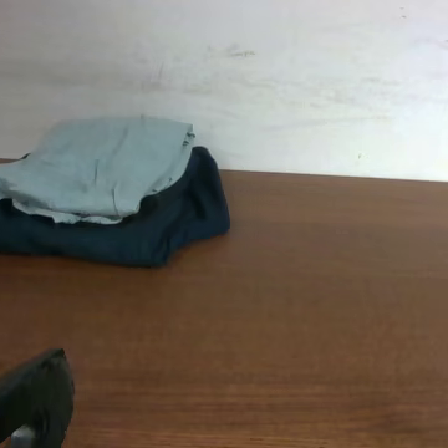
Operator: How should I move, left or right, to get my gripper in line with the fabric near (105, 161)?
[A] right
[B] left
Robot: B
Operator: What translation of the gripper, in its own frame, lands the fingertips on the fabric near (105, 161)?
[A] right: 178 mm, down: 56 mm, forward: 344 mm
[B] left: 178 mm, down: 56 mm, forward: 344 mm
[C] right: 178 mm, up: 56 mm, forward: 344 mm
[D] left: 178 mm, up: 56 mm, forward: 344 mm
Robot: B
